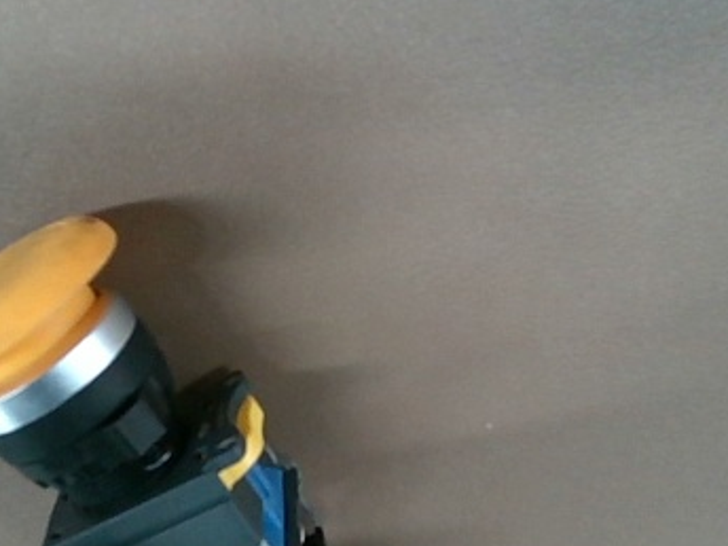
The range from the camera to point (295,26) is 12.4 centimeters.
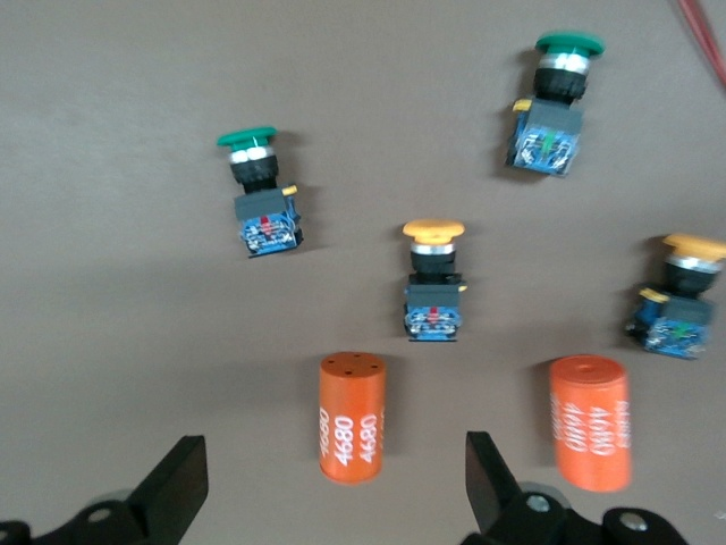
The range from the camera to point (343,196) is 30.0 centimeters.
